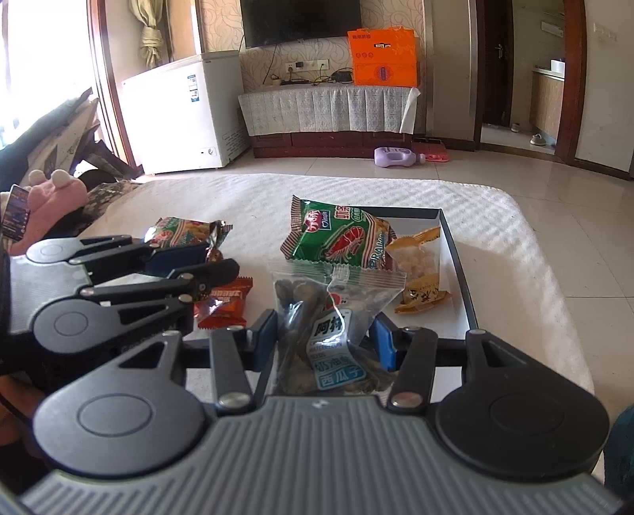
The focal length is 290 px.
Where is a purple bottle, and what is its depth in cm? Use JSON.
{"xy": [396, 156], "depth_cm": 171.4}
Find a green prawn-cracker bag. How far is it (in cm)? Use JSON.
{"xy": [340, 235], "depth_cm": 29.8}
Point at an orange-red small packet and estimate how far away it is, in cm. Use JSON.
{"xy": [224, 303], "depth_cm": 29.2}
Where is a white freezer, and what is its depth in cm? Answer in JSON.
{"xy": [178, 115], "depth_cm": 176.8}
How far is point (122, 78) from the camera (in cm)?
175.4
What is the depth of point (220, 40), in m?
1.933
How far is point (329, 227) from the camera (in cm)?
29.8
